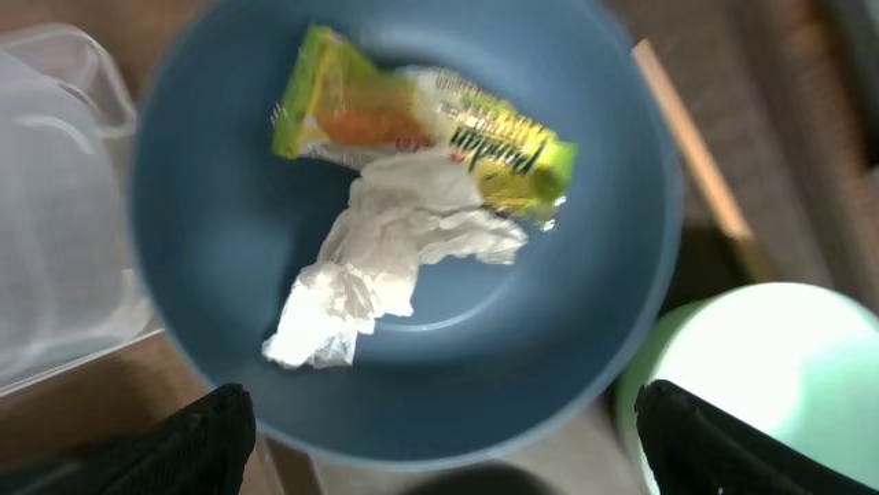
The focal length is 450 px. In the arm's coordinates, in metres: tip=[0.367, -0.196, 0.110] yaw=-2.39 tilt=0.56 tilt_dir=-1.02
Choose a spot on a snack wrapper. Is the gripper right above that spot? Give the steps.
Snack wrapper: at (361, 114)
Where the gripper would land: (410, 344)
Offset right in the picture ≈ -0.022 m
Offset up in the picture ≈ 0.099 m
Picture right, in the arm's axes = (cos(yaw), sin(yaw)) = (cos(-2.39), sin(-2.39)) = (-0.731, -0.683)
Picture up, in the arm's axes = (-sin(yaw), cos(yaw)) = (0.683, -0.731)
Move = offset right × picture right + offset up × picture up = -0.022 × (-0.731, -0.683) + 0.099 × (0.683, -0.731) = (0.084, -0.057) m
Target = tip + move = (0.367, -0.196) + (0.084, -0.057) = (0.451, -0.253) m
Distance to move = √(0.084² + (-0.057)²) = 0.102 m
Lined up (within 0.02 m)? 0.102 ≥ 0.02, so no
